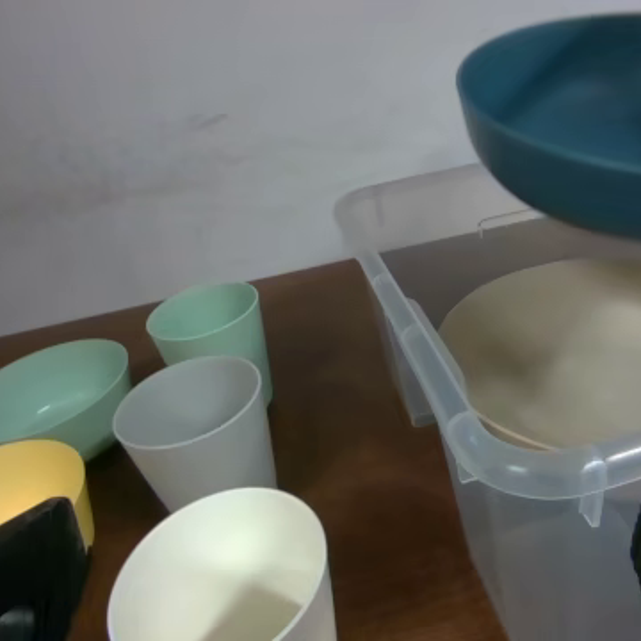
Q1. If the photo were rotated a quarter turn counterclockwise, would the white cup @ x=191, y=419 end up nearer the bottom or top?
1) top 2) bottom
A1. 2

Q2. Should a planner that only sees the left half of the picture be able to grasp the white cup?
1) no 2) yes
A2. 2

